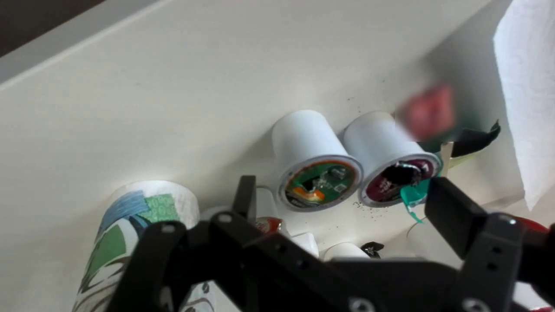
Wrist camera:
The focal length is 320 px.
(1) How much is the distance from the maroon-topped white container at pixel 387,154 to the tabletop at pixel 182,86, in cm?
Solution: 11.5 centimeters
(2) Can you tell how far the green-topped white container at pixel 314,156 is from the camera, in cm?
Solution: 15.7 centimeters
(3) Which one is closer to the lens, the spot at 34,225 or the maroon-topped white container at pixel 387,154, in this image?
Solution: The maroon-topped white container at pixel 387,154
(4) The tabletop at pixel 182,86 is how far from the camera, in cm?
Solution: 16.0 centimeters
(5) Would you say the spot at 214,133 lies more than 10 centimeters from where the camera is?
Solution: Yep
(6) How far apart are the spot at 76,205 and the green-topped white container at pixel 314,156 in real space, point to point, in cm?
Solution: 15.9 centimeters
